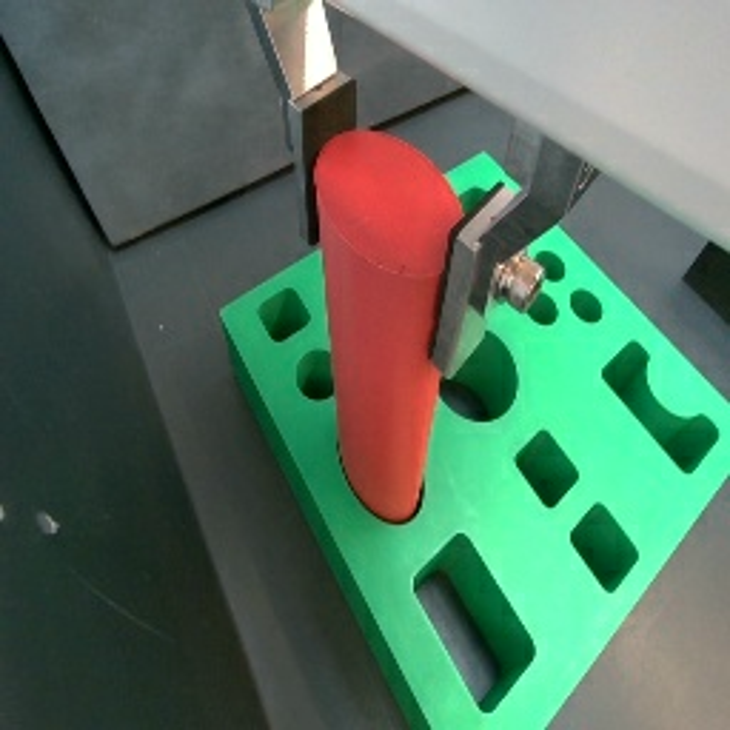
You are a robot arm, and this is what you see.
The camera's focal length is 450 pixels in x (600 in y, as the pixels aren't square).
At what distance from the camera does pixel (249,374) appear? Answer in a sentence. From the lens, pixel (249,374) is about 26.1 centimetres away.
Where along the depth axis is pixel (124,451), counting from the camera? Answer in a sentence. The range from the camera to pixel (124,451) is 22.7 centimetres.
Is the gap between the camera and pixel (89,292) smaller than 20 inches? Yes
